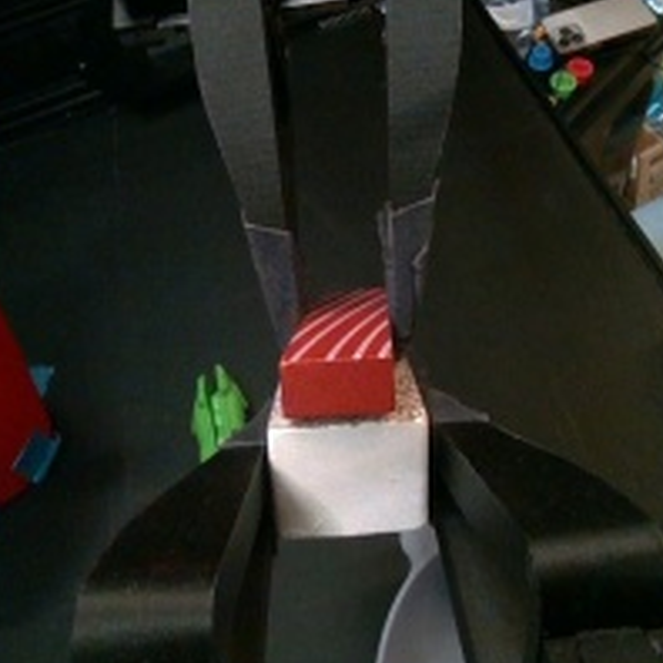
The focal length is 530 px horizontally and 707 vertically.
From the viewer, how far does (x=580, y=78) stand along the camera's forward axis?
74.0 centimetres

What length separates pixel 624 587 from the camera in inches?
2.82

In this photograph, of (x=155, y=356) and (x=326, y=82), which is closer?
(x=155, y=356)

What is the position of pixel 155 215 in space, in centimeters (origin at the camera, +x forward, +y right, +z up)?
(44.7, -14.9, 7.4)

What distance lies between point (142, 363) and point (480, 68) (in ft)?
1.178

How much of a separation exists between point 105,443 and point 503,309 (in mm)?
281

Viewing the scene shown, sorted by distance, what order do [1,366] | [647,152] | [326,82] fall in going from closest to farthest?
[1,366] < [326,82] < [647,152]

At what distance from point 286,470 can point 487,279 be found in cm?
29.9

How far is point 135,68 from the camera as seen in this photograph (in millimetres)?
513

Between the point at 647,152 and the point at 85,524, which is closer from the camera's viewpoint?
the point at 85,524

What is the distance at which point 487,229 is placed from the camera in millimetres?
401

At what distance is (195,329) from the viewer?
387 mm

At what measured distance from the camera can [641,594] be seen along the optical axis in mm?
72

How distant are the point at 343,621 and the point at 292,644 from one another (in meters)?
0.029

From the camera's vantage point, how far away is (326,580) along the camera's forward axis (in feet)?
0.971

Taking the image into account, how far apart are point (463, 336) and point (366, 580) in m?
0.141

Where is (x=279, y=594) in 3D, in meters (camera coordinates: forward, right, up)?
(0.296, -0.029, -0.112)

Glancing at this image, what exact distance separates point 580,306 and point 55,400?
37.3 centimetres

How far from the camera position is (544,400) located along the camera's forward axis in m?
0.331

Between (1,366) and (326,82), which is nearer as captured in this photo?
(1,366)

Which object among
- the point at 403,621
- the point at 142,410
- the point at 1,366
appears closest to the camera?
the point at 403,621

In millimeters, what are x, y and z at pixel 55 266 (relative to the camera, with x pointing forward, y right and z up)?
(434, -229, 41)

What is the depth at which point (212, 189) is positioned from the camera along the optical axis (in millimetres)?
453
